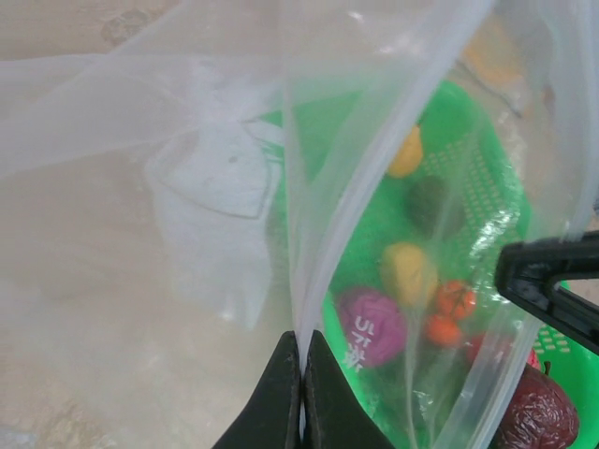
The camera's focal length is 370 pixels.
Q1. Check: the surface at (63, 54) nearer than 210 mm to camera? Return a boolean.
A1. False

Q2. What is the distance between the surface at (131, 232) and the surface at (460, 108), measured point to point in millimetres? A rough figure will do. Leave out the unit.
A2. 354

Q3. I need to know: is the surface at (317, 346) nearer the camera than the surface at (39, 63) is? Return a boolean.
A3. True

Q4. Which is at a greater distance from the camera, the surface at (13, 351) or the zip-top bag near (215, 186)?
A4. zip-top bag near (215, 186)

